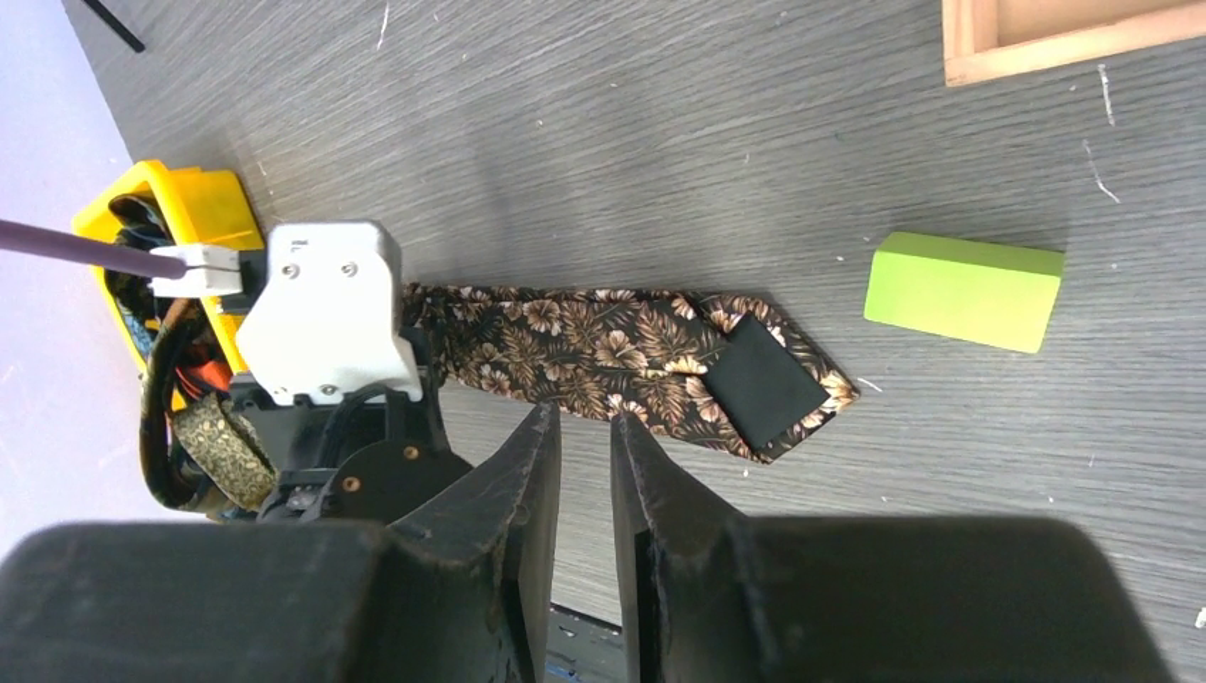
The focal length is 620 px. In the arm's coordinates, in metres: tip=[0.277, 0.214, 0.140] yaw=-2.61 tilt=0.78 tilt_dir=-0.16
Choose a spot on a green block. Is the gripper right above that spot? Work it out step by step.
Green block: at (964, 292)
Going straight down, the gripper lands at: (782, 292)
Error right in the image ≈ 0.064 m
Error up in the image ≈ 0.019 m
Image right, in the arm's axes = (cos(yaw), sin(yaw)) = (cos(-2.61), sin(-2.61)) = (-0.862, -0.507)
Image up, in the arm's axes = (-sin(yaw), cos(yaw)) = (0.507, -0.862)
Move = error right × image right + error up × image up = 0.064 × (-0.862, -0.507) + 0.019 × (0.507, -0.862) = (-0.046, -0.049) m
Target = tip + move = (0.277, 0.214) + (-0.046, -0.049) = (0.231, 0.165) m
Distance to move = √((-0.046)² + (-0.049)²) = 0.067 m
Lined up (within 0.02 m)? 0.067 ≥ 0.02, so no
